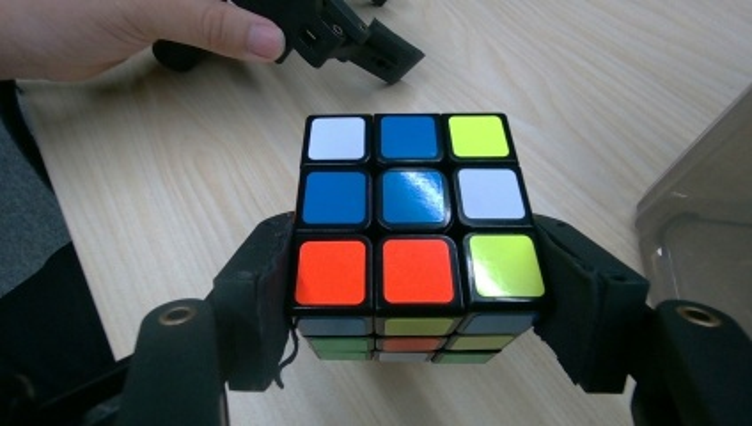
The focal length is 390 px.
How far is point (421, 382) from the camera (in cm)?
15.9
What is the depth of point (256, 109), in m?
0.225
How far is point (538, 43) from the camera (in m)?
0.247
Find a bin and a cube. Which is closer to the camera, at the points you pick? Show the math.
Bin: pixel (701, 213), depth ≈ 18.5 cm
Cube: pixel (417, 222), depth ≈ 8.9 cm
Depths: 8.9 < 18.5
Closer: cube
